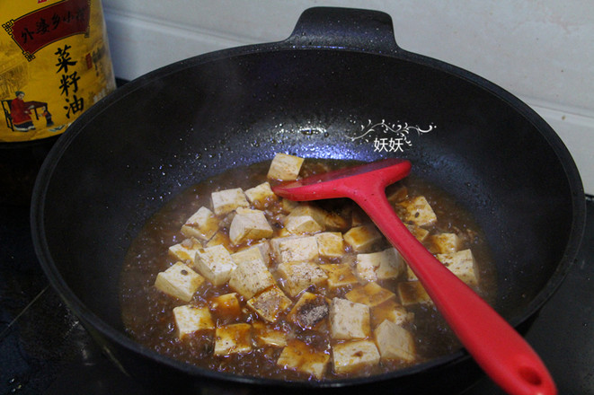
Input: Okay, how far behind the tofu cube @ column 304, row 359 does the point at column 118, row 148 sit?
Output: About 9.1 cm.
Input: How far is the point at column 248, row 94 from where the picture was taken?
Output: About 62.2 cm.
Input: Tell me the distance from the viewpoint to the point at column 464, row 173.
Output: About 59.6 cm.
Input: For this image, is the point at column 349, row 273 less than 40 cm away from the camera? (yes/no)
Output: No.
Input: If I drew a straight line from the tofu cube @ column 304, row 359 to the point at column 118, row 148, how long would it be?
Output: About 20.1 cm.
